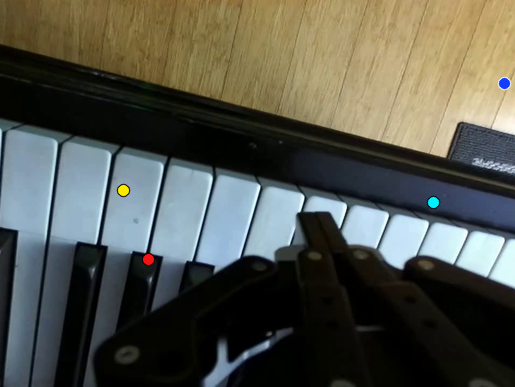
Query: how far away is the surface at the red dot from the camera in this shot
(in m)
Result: ~0.192 m
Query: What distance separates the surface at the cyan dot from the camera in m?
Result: ~0.224 m
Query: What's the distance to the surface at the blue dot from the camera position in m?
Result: ~0.951 m
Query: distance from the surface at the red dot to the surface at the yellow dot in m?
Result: ~0.036 m
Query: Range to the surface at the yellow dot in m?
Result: ~0.182 m
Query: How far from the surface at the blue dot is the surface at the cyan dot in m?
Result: ~0.909 m
